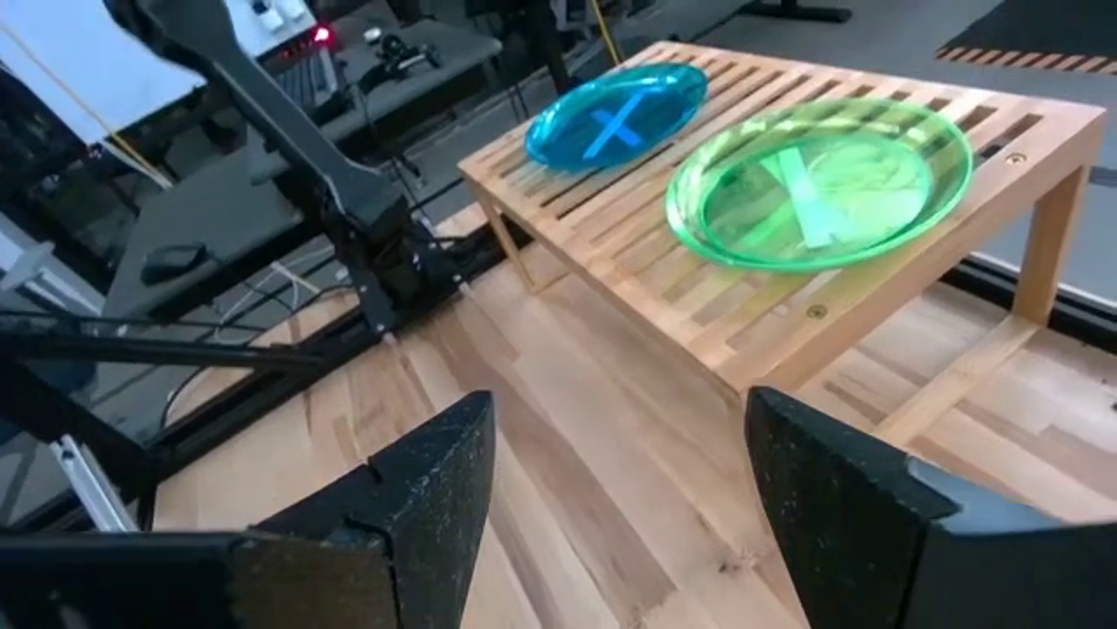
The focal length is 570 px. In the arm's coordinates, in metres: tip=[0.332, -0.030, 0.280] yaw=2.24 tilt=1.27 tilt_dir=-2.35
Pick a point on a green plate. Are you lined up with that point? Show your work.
Green plate: pixel (817, 177)
Where the gripper would land if lowered vertically: below the image
Error right in the image ≈ 0.101 m
Error up in the image ≈ 0.236 m
Image right, in the arm's axes = (cos(yaw), sin(yaw)) = (cos(2.24), sin(2.24)) = (-0.620, 0.784)
Image up, in the arm's axes = (-sin(yaw), cos(yaw)) = (-0.784, -0.620)
Move = error right × image right + error up × image up = 0.101 × (-0.620, 0.784) + 0.236 × (-0.784, -0.620) = (-0.248, -0.067) m
Target = tip + move = (0.332, -0.030) + (-0.248, -0.067) = (0.084, -0.097) m
Distance to move = √((-0.248)² + (-0.067)²) = 0.257 m
Lined up (within 0.02 m)? 0.257 ≥ 0.02, so no
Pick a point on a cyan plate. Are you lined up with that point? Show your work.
Cyan plate: pixel (613, 116)
Where the gripper would land if lowered vertically: below the image
Error right in the image ≈ -0.010 m
Error up in the image ≈ 0.421 m
Image right, in the arm's axes = (cos(yaw), sin(yaw)) = (cos(2.24), sin(2.24)) = (-0.620, 0.784)
Image up, in the arm's axes = (-sin(yaw), cos(yaw)) = (-0.784, -0.620)
Move = error right × image right + error up × image up = -0.010 × (-0.620, 0.784) + 0.421 × (-0.784, -0.620) = (-0.324, -0.269) m
Target = tip + move = (0.332, -0.030) + (-0.324, -0.269) = (0.008, -0.299) m
Distance to move = √((-0.324)² + (-0.269)²) = 0.421 m
Lined up (within 0.02 m)? 0.421 ≥ 0.02, so no
